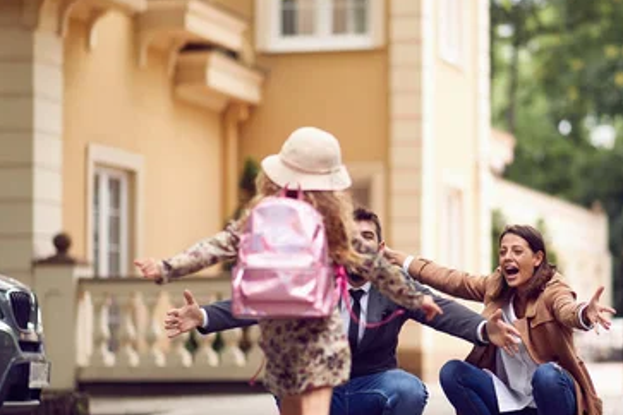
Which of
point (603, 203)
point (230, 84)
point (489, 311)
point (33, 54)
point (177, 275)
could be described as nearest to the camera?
point (177, 275)

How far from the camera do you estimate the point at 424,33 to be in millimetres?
25736

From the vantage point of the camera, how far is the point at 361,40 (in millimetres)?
25978

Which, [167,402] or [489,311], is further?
[167,402]

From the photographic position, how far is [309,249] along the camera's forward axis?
8339 millimetres

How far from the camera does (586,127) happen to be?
59308 mm

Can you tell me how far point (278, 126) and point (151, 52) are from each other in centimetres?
296

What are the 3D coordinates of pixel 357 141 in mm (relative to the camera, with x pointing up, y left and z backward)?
(823, -577, -25829)

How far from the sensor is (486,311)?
10.0 meters

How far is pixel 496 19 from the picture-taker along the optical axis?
49.0 m

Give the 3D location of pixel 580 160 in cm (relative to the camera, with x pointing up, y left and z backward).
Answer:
(127, -723, -5544)

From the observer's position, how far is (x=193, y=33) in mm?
23128

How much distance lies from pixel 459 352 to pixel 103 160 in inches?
269

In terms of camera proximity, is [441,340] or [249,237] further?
[441,340]

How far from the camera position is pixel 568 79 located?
4805cm

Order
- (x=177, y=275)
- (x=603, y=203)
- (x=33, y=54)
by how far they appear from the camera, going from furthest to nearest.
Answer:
(x=603, y=203)
(x=33, y=54)
(x=177, y=275)

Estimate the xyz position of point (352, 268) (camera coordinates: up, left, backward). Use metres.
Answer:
(-0.25, -0.17, -8.65)

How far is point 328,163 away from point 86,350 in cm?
1313

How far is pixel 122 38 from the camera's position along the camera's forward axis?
22.8m

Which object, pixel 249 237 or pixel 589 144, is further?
pixel 589 144

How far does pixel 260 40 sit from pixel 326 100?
115 cm

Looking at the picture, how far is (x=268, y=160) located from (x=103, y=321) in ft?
42.1

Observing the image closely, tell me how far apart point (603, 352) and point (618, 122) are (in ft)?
53.8
